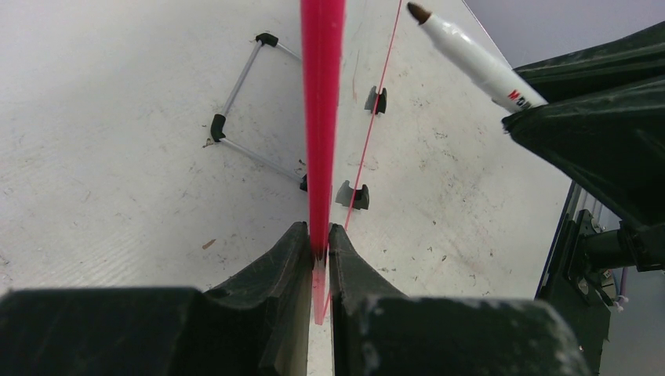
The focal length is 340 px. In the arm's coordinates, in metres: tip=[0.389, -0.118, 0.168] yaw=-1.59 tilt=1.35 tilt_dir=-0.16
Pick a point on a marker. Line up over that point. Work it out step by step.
Marker: at (492, 76)
Going straight down, the gripper lands at: (224, 281)
Gap right in the image ≈ 0.013 m
Gap up in the image ≈ 0.028 m
Image right, in the arm's axes = (cos(yaw), sin(yaw)) = (cos(-1.59), sin(-1.59)) = (-0.019, -1.000)
Image up, in the arm's axes = (-sin(yaw), cos(yaw)) = (1.000, -0.019)
Move = gap right × image right + gap up × image up = 0.013 × (-0.019, -1.000) + 0.028 × (1.000, -0.019) = (0.028, -0.014) m
New position = tip + move = (0.389, -0.118) + (0.028, -0.014) = (0.417, -0.132) m
Length of the move = √(0.028² + (-0.014)²) = 0.031 m
Lined up already (within 0.02 m)? 0.031 ≥ 0.02, so no
